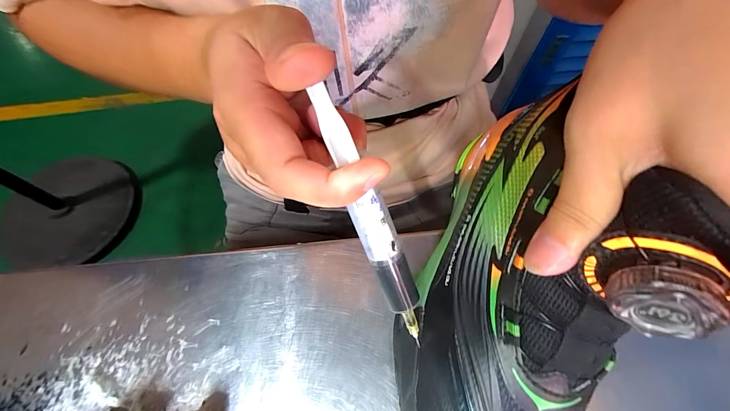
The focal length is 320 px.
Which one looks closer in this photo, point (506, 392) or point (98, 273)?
point (506, 392)

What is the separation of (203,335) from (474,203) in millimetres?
196

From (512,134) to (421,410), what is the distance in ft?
0.513

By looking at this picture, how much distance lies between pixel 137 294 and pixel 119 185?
1.186 metres

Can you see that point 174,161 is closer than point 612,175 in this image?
No

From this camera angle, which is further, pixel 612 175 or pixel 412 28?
pixel 412 28

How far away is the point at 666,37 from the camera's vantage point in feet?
0.288

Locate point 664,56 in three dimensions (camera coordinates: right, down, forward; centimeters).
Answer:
(8.1, -4.1, 8.8)

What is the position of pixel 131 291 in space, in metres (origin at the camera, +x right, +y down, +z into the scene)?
(-0.167, 0.061, 0.231)

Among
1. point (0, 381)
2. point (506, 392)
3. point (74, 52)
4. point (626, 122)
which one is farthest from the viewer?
point (74, 52)

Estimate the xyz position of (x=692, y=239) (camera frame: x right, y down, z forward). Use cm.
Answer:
(9.0, 0.9, 8.8)

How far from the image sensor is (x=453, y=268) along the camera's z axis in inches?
6.84

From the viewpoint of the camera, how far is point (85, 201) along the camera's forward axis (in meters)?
1.071

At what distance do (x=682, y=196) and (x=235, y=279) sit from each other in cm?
23.8

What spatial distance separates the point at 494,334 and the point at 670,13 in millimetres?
128

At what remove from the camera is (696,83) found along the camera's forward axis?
83mm

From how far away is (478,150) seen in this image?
21.8 centimetres

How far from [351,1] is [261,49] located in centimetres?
8.9

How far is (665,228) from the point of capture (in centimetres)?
9.2

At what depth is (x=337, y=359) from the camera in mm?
212

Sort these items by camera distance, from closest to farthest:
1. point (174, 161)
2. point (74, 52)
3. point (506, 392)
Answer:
point (506, 392)
point (74, 52)
point (174, 161)

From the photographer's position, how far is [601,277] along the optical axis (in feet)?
0.379

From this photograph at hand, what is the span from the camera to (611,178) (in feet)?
0.344
